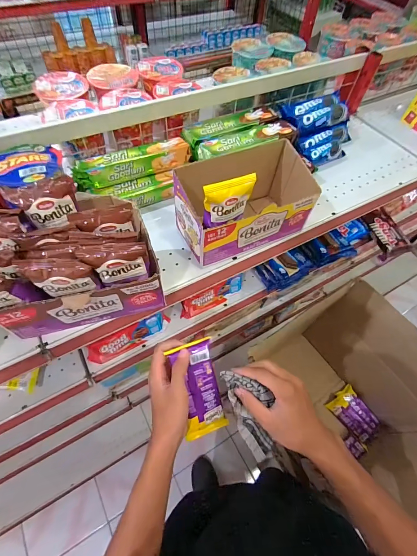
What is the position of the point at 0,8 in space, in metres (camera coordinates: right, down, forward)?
(-0.880, -1.140, 1.155)

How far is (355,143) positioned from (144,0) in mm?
1425

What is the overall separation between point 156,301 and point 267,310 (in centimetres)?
56.7

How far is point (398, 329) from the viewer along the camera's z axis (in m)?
0.708

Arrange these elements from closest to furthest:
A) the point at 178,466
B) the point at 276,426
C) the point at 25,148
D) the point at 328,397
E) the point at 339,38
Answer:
the point at 276,426 → the point at 25,148 → the point at 339,38 → the point at 328,397 → the point at 178,466

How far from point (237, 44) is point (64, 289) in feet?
2.604

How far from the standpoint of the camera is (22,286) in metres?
0.303

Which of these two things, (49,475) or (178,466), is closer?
(49,475)

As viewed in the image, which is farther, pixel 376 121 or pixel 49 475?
pixel 49 475

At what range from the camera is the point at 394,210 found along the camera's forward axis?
79.9 centimetres

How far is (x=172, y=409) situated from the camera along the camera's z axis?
1.174 ft

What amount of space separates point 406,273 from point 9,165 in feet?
6.642

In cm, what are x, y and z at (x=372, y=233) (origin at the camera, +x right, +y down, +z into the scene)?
(45.5, -12.4, 75.5)

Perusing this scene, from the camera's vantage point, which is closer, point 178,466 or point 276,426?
point 276,426

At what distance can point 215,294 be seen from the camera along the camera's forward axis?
62.7 centimetres

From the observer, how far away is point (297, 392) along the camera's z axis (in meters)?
0.363

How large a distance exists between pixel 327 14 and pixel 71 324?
2.223m

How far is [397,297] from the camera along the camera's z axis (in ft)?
5.962

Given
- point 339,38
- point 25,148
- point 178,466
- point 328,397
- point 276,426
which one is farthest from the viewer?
point 178,466

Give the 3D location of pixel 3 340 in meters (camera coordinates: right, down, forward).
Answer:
(-0.291, 0.088, 0.387)

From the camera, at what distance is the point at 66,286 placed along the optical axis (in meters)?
0.298

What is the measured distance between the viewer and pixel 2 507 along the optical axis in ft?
3.214

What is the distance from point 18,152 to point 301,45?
734mm
